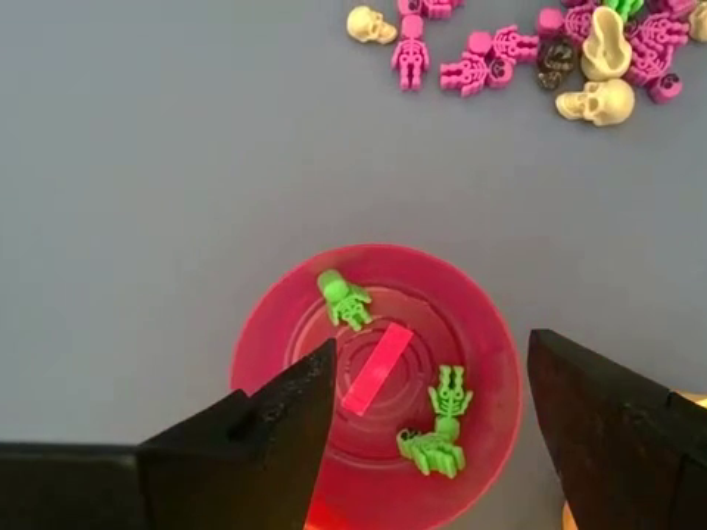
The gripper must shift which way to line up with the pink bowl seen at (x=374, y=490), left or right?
Left
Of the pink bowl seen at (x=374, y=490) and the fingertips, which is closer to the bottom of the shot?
The pink bowl seen at (x=374, y=490)
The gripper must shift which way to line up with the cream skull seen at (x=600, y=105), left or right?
Right
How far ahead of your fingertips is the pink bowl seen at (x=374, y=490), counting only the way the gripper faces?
2.9 in
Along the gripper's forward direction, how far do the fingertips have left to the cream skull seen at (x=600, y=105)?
5.5 in
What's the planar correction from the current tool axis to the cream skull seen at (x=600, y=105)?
Right by 3.7 in / up by 2.1 in
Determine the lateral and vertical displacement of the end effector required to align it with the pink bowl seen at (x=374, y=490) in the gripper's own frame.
Left by 0.4 in / down by 4.5 in
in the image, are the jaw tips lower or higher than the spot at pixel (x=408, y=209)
Lower
